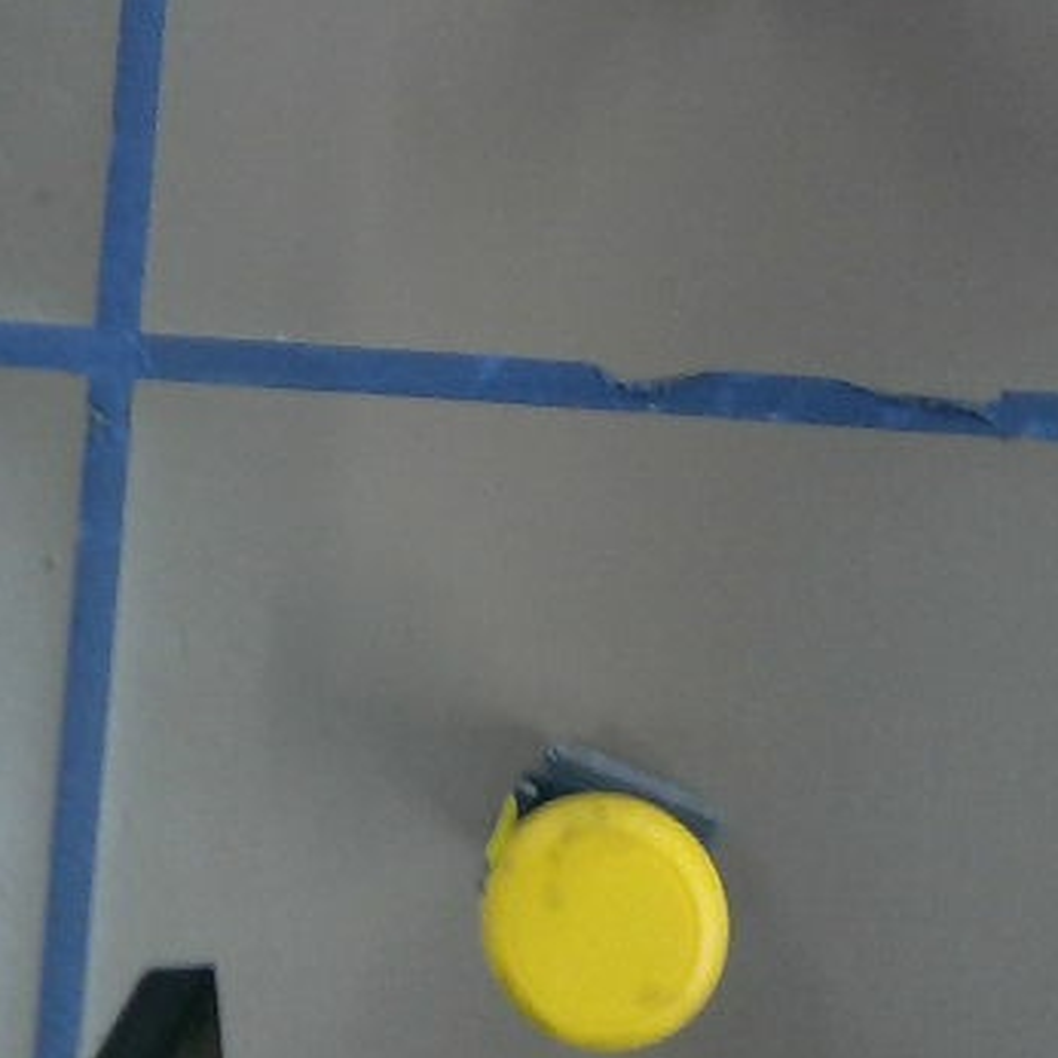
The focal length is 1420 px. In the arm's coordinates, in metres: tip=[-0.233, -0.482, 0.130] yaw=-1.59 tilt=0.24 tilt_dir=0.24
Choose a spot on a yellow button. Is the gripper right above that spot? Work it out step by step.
Yellow button: pixel (603, 891)
Going straight down, the gripper lands at: (642, 895)
Gap right in the image ≈ -0.006 m
Gap up in the image ≈ 0.000 m
Image right, in the arm's axes = (cos(yaw), sin(yaw)) = (cos(-1.59), sin(-1.59)) = (-0.019, -1.000)
Image up, in the arm's axes = (-sin(yaw), cos(yaw)) = (1.000, -0.019)
Move = gap right × image right + gap up × image up = -0.006 × (-0.019, -1.000) + 0.000 × (1.000, -0.019) = (0.000, 0.006) m
Goal = tip + move = (-0.233, -0.482) + (0.000, 0.006) = (-0.233, -0.476) m
Length of the move = √(0.000² + 0.006²) = 0.006 m
Lined up (within 0.02 m)? 0.006 < 0.02, so yes
